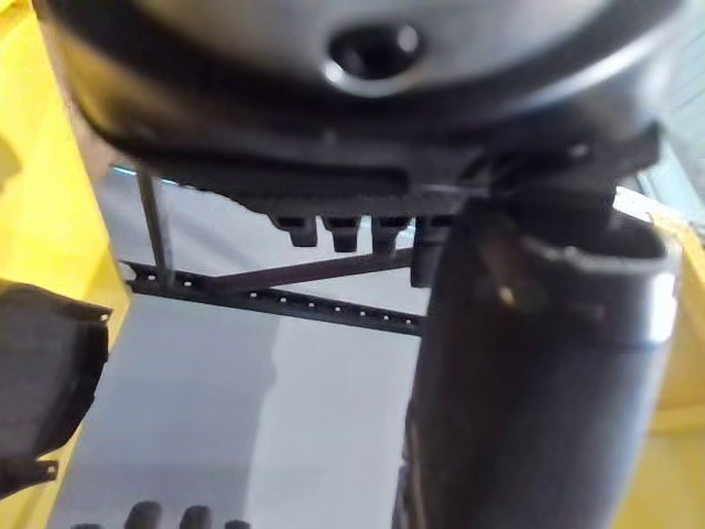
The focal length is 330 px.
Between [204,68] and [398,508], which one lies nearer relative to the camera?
[204,68]

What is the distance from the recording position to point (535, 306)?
46 mm

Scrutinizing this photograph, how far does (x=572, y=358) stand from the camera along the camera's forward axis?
45 millimetres

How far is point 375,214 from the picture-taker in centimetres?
7.5

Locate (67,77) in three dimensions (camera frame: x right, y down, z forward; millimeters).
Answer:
(-45, -31, 49)

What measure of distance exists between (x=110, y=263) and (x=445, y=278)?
0.549 meters

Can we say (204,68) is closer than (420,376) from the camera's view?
Yes

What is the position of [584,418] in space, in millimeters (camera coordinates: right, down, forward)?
(31, 20, 47)

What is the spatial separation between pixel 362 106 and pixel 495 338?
0.040 meters

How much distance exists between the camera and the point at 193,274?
608mm

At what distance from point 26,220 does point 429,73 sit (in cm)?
35.6

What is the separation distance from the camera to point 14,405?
0.723 ft

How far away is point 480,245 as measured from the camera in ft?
0.174

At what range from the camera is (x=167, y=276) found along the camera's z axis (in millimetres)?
586

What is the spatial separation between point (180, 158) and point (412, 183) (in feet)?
0.127

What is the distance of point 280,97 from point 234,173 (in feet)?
0.054

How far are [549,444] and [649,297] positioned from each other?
25mm

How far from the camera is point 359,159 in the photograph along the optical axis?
0.052 metres

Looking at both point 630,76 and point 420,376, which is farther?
point 420,376

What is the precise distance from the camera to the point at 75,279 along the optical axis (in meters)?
0.366

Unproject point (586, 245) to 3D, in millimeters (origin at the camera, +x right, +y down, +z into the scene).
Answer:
(31, -5, 46)
